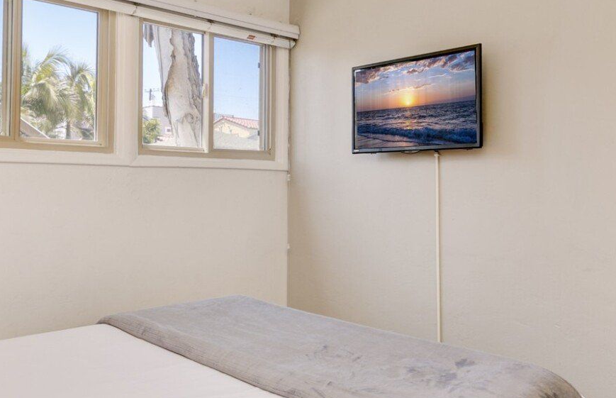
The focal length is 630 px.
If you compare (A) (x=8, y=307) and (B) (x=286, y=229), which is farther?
(B) (x=286, y=229)

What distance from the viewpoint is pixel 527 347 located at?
3.06 m

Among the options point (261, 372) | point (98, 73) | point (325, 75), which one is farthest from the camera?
point (325, 75)

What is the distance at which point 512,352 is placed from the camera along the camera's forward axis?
3.11 metres

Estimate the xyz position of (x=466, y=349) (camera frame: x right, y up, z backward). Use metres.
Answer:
(0.52, -0.50, -2.15)

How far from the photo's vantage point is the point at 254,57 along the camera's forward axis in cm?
422

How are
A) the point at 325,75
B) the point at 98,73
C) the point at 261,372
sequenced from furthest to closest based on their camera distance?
the point at 325,75
the point at 98,73
the point at 261,372

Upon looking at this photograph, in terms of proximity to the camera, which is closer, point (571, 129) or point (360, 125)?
point (571, 129)

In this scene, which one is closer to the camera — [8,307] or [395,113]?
[8,307]

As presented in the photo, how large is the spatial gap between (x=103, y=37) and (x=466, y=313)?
2408 mm

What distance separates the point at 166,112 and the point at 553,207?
2178 mm

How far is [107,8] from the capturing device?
3293mm

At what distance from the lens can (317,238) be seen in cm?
401

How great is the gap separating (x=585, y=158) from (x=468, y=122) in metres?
0.58

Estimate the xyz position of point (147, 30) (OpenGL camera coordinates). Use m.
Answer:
(-0.94, 0.97, -3.58)

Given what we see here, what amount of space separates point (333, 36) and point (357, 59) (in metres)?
0.27

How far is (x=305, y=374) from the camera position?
74.1 inches

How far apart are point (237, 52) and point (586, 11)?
2.09 m

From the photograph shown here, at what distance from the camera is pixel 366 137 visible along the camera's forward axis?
12.1 ft

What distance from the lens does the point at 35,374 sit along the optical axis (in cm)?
192

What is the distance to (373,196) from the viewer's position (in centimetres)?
372

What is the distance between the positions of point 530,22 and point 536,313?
136 cm

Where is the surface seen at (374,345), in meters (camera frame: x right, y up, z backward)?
(0.22, -0.50, -2.19)
